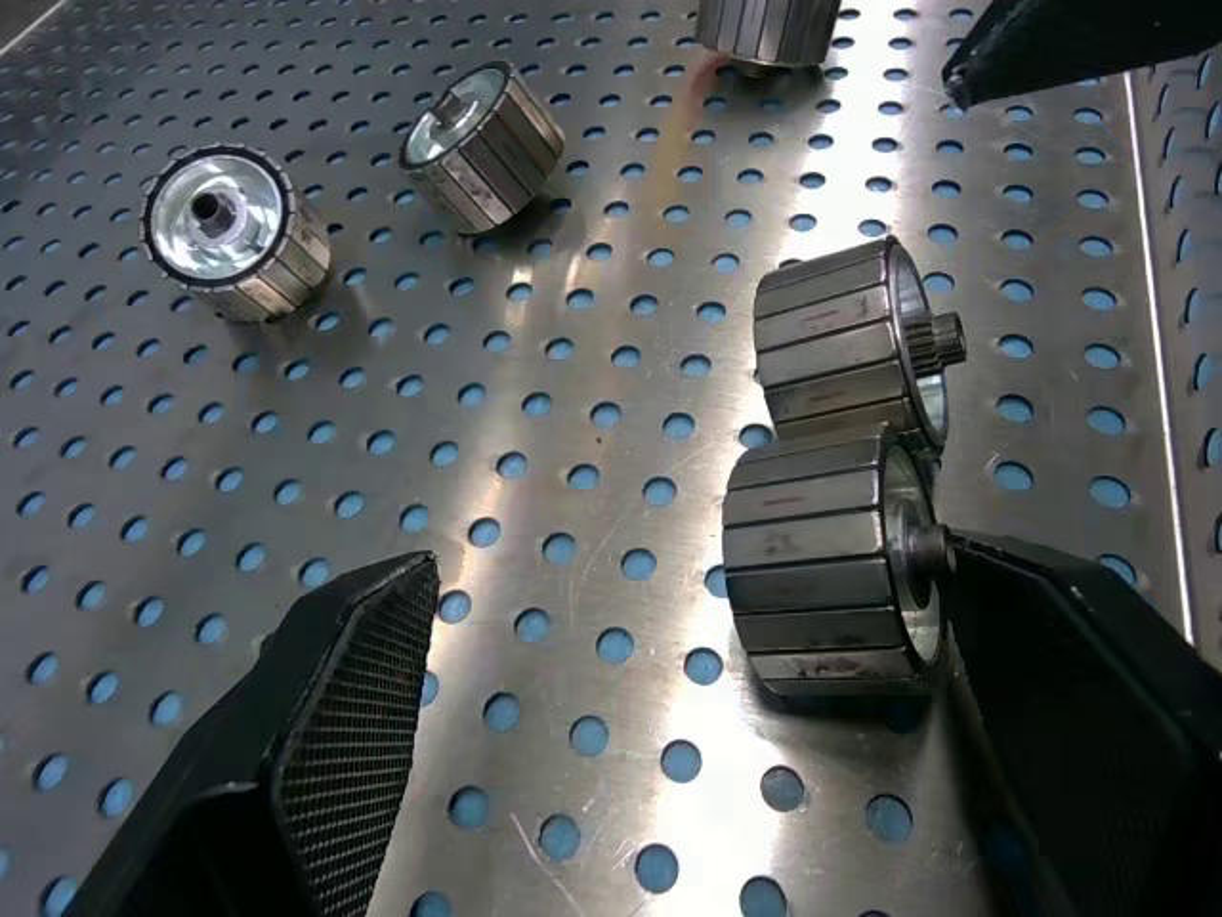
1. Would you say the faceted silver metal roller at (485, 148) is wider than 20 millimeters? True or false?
true
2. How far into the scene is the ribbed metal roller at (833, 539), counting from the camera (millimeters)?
It's roughly 100 millimeters from the lens.
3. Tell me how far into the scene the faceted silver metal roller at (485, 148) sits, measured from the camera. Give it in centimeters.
About 17.8 centimeters.
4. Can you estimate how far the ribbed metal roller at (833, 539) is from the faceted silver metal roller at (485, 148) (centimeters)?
roughly 13.0 centimeters
